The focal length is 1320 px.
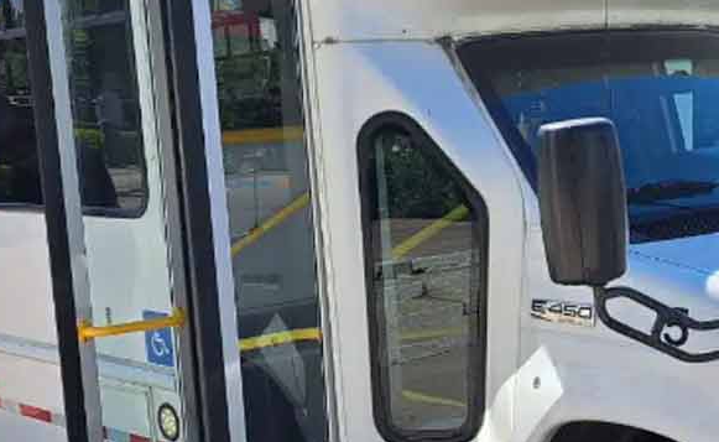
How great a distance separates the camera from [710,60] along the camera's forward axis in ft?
15.3

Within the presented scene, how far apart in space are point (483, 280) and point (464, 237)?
0.48 feet

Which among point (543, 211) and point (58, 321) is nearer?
point (543, 211)

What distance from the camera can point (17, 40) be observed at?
568 centimetres

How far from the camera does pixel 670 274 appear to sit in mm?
3598

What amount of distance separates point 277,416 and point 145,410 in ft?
2.70

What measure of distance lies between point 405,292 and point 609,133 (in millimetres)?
1095

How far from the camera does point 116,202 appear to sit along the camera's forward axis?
5059mm

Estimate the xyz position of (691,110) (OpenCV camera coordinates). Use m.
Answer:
(1.13, -0.38, 4.41)

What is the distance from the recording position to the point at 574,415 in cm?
376

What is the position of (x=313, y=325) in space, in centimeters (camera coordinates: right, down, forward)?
(-15, 34, 435)

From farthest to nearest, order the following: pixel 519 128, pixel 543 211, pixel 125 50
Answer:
pixel 125 50
pixel 519 128
pixel 543 211

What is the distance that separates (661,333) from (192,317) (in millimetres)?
1870

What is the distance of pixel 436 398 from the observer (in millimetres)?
4171

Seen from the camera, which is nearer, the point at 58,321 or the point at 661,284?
the point at 661,284

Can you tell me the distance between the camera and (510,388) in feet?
13.0

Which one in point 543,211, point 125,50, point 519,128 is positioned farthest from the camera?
point 125,50

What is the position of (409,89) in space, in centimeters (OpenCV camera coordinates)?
(15, -40, 408)

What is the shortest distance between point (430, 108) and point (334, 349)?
33.5 inches

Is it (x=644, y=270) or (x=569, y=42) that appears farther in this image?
(x=569, y=42)

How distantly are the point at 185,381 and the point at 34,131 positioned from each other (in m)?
1.48

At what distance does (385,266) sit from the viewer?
4.20 meters

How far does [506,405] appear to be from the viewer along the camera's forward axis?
3970 millimetres
